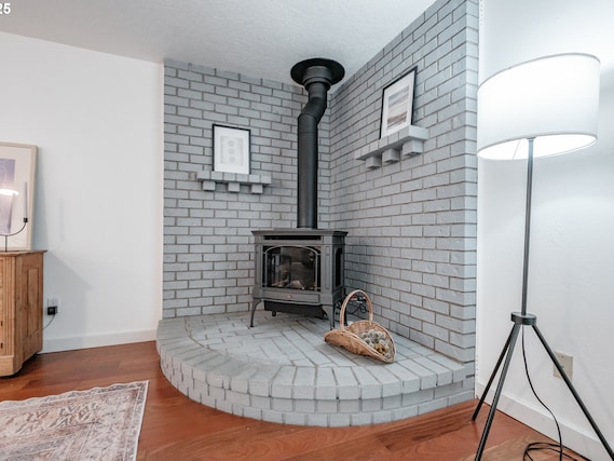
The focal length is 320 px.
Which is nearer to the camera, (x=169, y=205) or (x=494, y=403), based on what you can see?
(x=494, y=403)

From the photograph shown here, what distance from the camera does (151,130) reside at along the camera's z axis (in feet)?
8.97

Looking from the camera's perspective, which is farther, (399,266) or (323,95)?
(323,95)

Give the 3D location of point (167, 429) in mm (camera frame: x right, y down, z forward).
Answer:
(-648, 925, 1472)

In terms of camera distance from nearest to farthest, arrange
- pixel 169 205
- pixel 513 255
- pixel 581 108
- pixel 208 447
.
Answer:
pixel 581 108 → pixel 208 447 → pixel 513 255 → pixel 169 205

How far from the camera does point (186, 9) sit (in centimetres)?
207

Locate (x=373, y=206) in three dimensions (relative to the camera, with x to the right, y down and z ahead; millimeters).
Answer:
(532, -188, 2515)

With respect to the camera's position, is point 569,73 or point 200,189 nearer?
point 569,73

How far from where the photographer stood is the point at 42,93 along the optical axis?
96.1 inches

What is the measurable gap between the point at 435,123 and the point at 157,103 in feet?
7.51

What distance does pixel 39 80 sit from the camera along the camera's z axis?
244 centimetres

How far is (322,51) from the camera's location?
8.21 ft

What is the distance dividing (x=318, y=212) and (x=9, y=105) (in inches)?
102

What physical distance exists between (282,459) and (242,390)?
39cm

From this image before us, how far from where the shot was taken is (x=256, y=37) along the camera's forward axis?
2.35m

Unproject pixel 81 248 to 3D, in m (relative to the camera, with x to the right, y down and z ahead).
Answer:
(-1.81, 0.15, 2.53)

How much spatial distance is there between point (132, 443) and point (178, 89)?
254 cm

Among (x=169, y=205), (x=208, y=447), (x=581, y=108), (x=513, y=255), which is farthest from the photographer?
(x=169, y=205)

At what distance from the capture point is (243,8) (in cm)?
205

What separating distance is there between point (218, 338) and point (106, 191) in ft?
5.11

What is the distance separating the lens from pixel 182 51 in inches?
101

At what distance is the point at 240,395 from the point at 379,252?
1395 millimetres

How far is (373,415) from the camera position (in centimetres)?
153
